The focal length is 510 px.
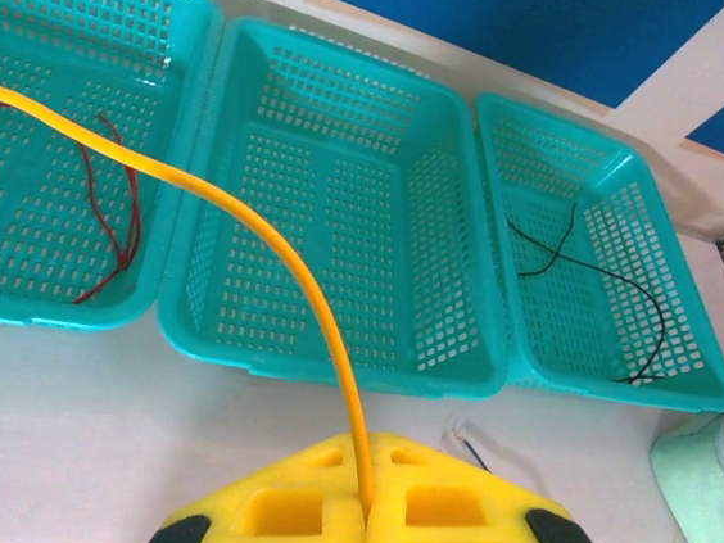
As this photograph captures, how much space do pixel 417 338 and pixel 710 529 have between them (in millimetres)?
337

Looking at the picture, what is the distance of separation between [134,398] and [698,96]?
71.4 cm

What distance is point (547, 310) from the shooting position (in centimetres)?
59.1

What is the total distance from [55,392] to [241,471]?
5.77 inches

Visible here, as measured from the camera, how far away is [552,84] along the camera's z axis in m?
0.608

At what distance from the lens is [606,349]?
0.596 meters

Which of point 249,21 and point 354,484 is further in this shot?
point 249,21

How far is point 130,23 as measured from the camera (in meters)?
0.483

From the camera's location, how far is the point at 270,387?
16.67 inches

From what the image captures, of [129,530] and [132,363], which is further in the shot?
[132,363]

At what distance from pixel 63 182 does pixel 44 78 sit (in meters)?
0.123

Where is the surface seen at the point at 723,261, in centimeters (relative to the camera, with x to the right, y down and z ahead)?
(62.9, -1.8, 87.2)

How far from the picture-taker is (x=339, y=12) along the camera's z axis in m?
0.529

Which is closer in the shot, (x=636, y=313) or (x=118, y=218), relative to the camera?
(x=118, y=218)

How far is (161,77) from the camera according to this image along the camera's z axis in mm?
520

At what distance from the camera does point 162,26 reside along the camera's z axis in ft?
1.584

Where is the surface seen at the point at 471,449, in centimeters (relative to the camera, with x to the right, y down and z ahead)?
(10.1, 16.4, 46.3)

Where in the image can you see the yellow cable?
(262,225)
